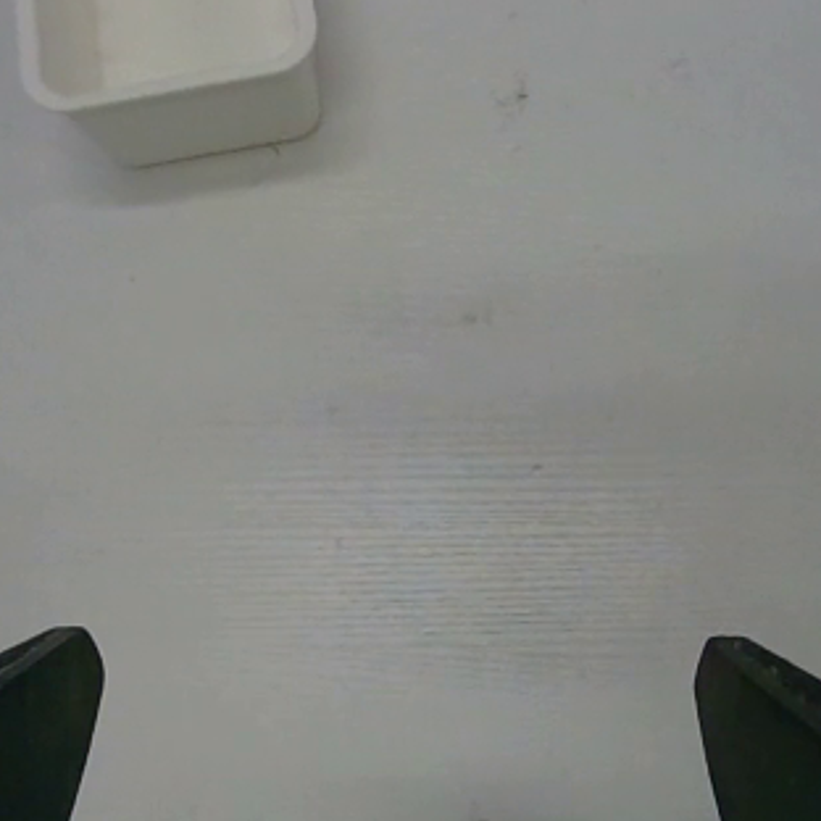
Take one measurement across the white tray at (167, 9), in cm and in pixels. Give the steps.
Real size ≈ 9.8 cm
Opposite edges: (18, 31), (315, 11)
Size in the image = √((315 − 18)² + (31 − 11)²) = 298 px
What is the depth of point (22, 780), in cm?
12.3
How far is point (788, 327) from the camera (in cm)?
36.5
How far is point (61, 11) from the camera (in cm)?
36.6
